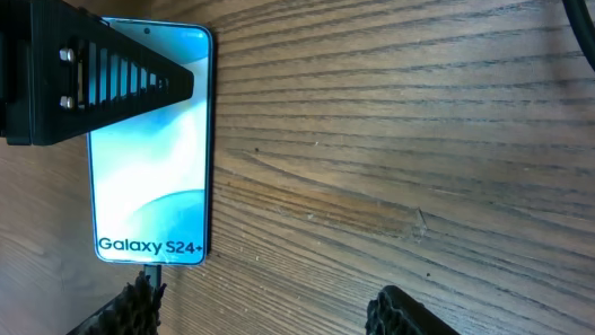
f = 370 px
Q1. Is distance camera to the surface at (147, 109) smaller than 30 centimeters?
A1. yes

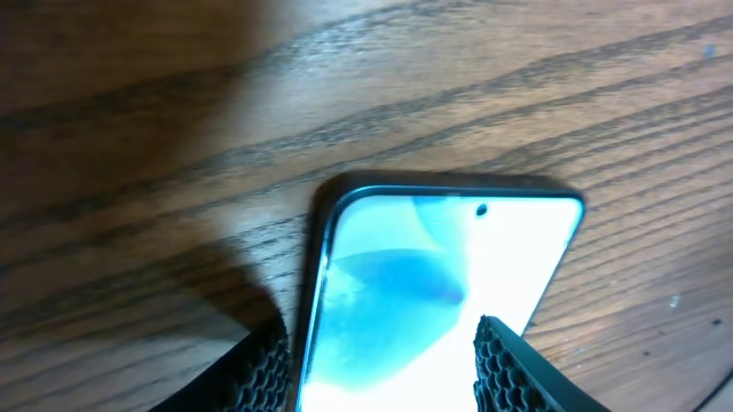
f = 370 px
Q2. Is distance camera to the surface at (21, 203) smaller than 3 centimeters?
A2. no

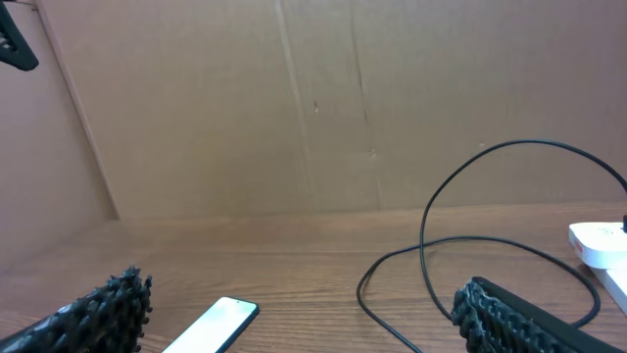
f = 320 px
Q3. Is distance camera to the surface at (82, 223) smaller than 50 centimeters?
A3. no

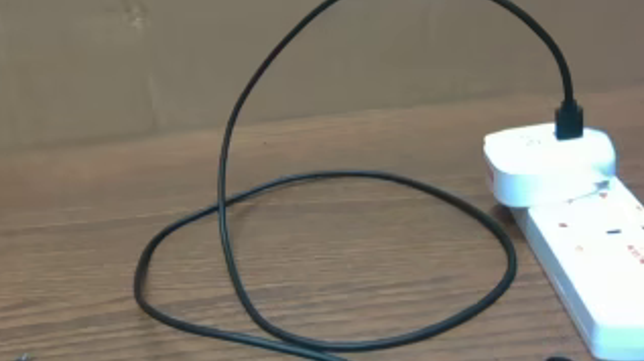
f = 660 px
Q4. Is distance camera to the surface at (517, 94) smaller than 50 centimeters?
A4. no

